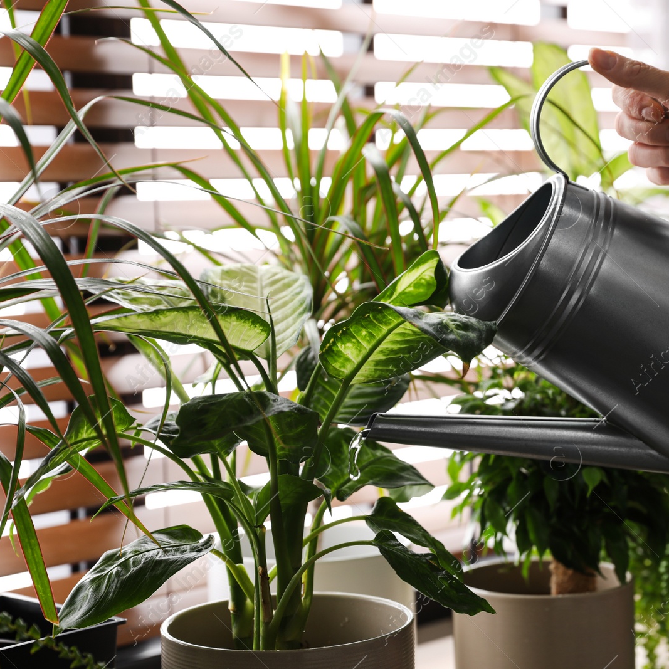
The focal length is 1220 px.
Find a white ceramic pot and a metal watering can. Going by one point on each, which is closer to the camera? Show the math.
White ceramic pot: pixel (334, 568), depth ≈ 95.3 cm
Metal watering can: pixel (633, 337), depth ≈ 70.4 cm
Comparison: 70.4 < 95.3
Closer: metal watering can
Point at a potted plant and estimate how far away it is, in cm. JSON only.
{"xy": [327, 239], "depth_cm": 103.7}
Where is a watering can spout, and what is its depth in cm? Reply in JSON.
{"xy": [525, 441], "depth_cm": 71.7}
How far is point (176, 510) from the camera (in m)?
1.16
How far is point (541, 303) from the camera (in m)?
0.70
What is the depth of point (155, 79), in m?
1.14
